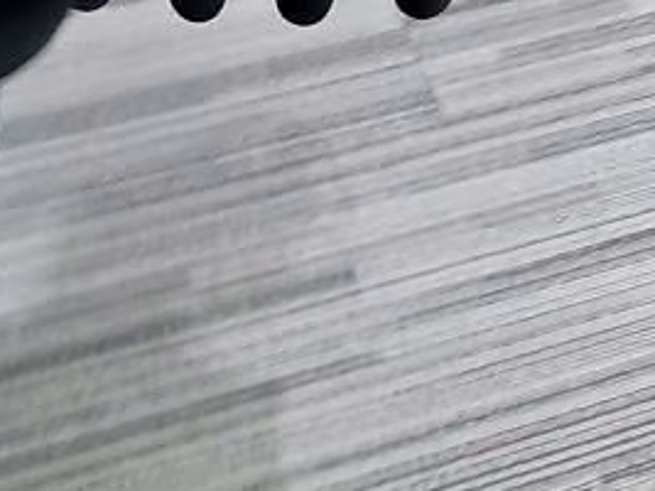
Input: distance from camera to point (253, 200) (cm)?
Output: 66.8
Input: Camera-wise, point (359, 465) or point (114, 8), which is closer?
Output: point (359, 465)
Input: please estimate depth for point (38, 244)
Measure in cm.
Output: 63.3
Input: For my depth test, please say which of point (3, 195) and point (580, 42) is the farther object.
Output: point (580, 42)
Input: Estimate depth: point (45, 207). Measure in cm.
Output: 64.3
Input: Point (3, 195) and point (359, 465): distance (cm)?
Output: 36.5
